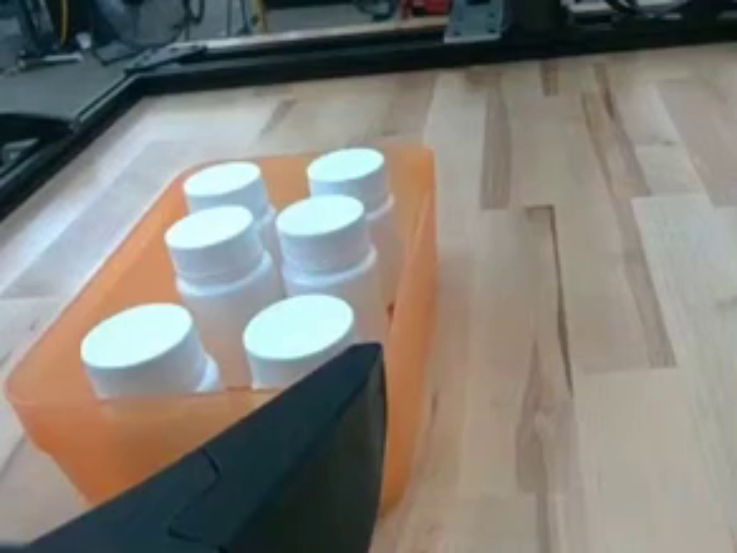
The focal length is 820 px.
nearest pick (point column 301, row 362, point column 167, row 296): Point column 301, row 362
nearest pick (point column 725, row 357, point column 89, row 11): Point column 725, row 357
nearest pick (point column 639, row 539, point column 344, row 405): Point column 344, row 405
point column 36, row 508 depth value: 32 cm
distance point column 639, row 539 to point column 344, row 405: 20 cm
